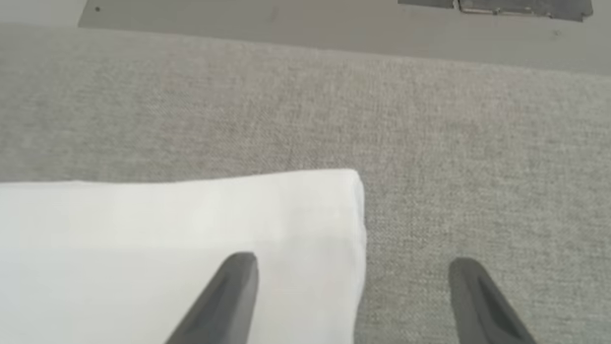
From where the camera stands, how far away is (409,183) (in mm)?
139

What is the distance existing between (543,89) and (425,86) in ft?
0.128

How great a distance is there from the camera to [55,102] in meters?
0.160

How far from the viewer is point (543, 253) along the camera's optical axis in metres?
0.125

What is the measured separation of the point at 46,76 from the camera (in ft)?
0.555

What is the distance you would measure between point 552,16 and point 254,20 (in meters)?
0.380

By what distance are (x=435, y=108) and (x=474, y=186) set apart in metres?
0.031

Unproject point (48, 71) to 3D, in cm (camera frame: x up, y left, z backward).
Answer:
(3.3, 8.5, -17.1)

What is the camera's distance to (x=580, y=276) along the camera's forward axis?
0.399ft

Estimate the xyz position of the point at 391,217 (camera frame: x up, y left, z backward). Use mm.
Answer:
(-13, -24, -133)

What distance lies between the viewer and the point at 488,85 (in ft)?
0.530

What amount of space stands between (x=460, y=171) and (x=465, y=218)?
0.052ft

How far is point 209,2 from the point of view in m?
0.673

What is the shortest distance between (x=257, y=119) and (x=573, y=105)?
0.101 m

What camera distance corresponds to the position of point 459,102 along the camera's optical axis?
157mm

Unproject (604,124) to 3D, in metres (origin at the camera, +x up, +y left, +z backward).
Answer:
(0.015, -0.095, -0.150)

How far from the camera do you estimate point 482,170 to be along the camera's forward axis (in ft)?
0.463
